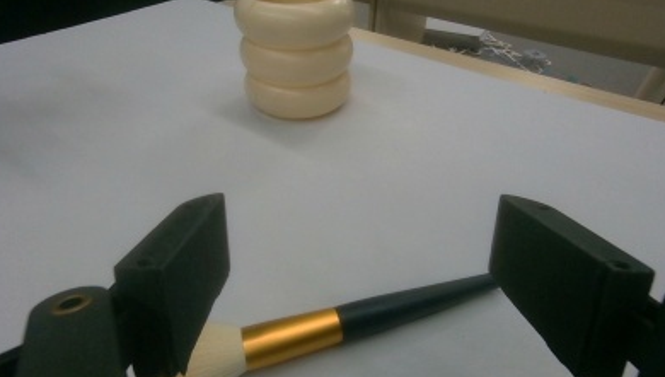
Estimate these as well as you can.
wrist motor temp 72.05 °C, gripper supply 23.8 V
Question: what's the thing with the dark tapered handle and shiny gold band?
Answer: It's a brush with pale bristles.

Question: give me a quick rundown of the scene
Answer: The gripper's two dark fingers are open over a white tabletop with a brush lying near them. A cream object made of stacked rounded rings stands farther back. Past the wooden table edge there's some blurry clutter in the background.

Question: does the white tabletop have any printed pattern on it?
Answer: No, the white surface looks plain, with only soft shadows on it.

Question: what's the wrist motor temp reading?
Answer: The wrist motor temp is 72.05 °C.

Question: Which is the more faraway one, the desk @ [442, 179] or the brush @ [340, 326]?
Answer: the desk

